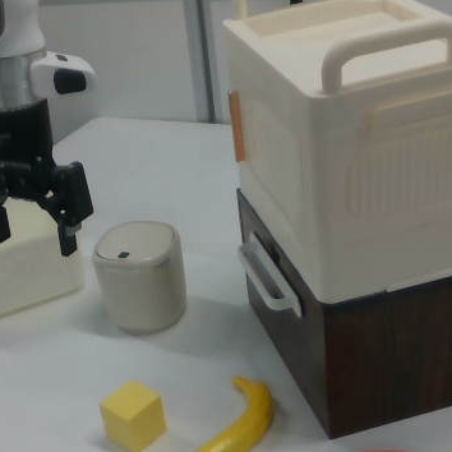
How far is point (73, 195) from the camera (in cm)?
79.3
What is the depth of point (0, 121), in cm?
75.9
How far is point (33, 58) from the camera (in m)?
0.742
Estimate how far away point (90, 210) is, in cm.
81.9
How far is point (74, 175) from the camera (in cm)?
79.3
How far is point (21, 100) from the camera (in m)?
0.747
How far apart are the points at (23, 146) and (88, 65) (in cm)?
10.3
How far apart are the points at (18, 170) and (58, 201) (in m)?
0.051
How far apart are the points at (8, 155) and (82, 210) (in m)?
0.093
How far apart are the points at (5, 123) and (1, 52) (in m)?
0.069
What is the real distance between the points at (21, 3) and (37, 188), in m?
0.184
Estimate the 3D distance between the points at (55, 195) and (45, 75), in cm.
12.8
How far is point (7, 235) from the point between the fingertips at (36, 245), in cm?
4.4
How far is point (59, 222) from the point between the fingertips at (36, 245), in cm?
6.5
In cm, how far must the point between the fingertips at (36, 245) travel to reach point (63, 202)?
7.0
